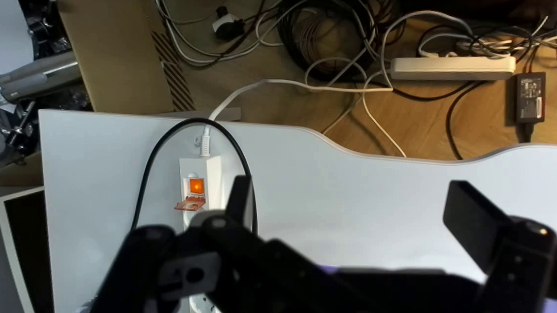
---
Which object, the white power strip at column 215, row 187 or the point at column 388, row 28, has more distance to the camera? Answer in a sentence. The point at column 388, row 28 is more distant.
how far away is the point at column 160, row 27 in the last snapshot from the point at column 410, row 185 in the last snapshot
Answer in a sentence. It's about 1.187 m.
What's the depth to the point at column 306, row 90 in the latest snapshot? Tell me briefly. 1.200 m, roughly.
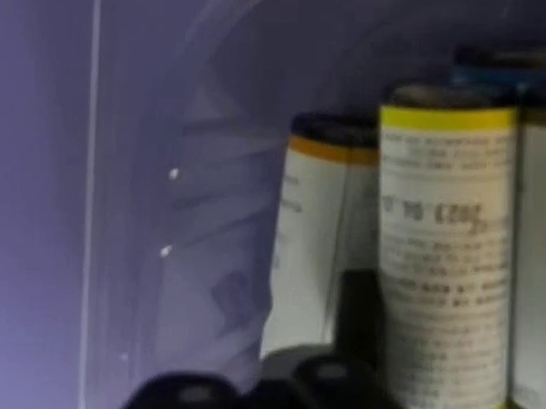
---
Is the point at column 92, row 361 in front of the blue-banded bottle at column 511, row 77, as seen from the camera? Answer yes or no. No
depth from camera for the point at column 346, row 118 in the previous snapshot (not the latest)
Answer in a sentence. That's 1.167 m.
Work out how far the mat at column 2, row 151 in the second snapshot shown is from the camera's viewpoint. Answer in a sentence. I'd estimate 0.212 m.
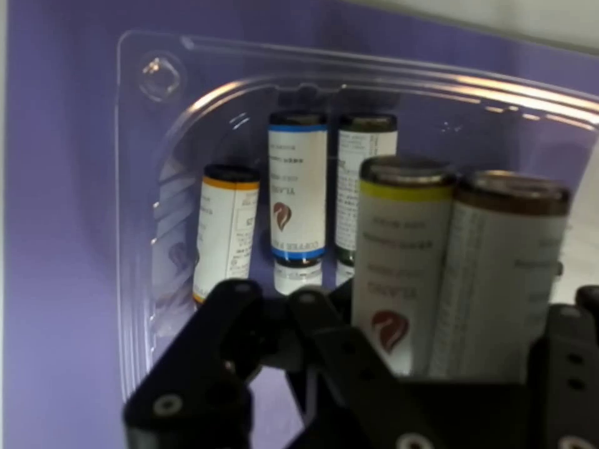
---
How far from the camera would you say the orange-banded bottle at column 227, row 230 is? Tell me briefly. Approximately 0.188 m.
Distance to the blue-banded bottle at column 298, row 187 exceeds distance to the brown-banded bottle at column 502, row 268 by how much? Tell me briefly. Around 0.080 m deeper.
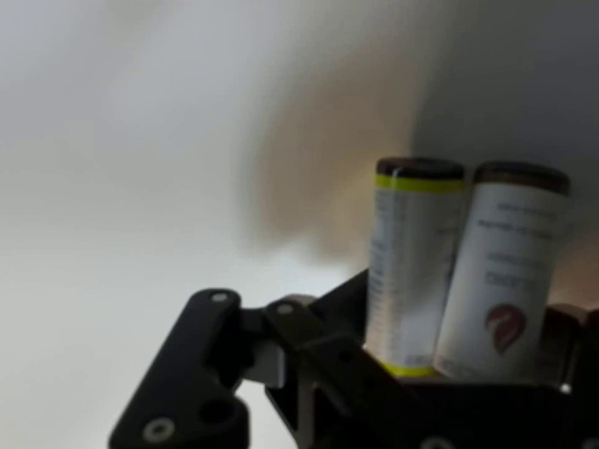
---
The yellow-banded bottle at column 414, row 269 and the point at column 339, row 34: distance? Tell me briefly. Around 0.068 m.
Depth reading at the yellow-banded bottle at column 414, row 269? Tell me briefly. 0.121 m, roughly.
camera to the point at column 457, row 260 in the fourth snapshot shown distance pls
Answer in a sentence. Its depth is about 0.123 m.
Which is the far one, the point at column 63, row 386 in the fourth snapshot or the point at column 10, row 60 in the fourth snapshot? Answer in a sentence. The point at column 63, row 386 in the fourth snapshot is more distant.
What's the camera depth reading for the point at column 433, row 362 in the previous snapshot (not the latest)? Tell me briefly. Roughly 0.115 m.
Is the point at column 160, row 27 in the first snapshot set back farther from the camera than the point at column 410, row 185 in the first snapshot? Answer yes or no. Yes
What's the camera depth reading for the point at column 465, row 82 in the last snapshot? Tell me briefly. Estimated at 0.122 m.
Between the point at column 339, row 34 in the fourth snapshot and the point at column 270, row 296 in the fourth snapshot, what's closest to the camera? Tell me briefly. the point at column 339, row 34 in the fourth snapshot
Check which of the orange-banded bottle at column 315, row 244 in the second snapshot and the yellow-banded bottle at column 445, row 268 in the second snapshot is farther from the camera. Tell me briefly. Probably the orange-banded bottle.
